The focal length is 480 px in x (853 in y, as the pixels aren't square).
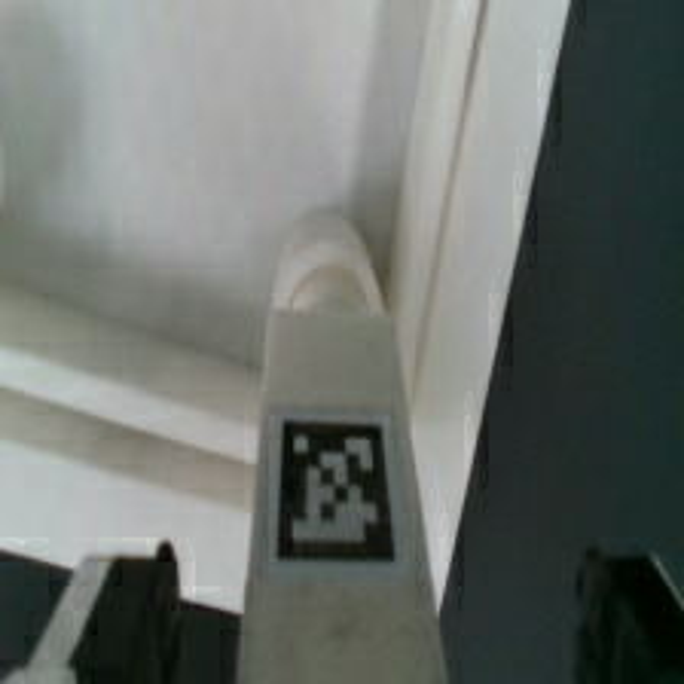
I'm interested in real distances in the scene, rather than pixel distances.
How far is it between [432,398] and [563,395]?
66 millimetres

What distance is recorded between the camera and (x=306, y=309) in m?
0.13

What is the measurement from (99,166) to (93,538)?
0.203ft

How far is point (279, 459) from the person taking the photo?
0.301 ft

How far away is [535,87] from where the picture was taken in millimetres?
127

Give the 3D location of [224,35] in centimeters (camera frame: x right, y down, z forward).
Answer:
(-3.6, -5.0, 14.2)

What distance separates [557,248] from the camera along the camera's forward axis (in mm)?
167

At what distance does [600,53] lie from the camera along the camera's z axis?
156mm

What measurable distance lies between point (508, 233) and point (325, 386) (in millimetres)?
62

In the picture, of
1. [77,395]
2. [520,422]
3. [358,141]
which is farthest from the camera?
[520,422]

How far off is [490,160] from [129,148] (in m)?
0.10

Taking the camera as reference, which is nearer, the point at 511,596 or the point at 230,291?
the point at 230,291

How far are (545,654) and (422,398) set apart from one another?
0.343 feet

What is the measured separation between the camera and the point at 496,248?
134 mm

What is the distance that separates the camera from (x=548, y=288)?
0.556ft

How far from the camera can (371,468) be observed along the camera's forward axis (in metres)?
0.09

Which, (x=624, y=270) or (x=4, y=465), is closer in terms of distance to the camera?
(x=4, y=465)

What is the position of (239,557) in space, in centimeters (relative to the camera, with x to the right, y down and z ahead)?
(-3.2, 3.7, 14.6)

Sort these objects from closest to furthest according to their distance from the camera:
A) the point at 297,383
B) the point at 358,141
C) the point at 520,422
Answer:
the point at 297,383, the point at 358,141, the point at 520,422

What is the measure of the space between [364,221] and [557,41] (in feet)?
0.20

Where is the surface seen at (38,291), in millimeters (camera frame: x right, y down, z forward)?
(-96, -8, 150)

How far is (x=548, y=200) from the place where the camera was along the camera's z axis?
6.44 inches

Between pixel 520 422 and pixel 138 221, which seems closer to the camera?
pixel 138 221
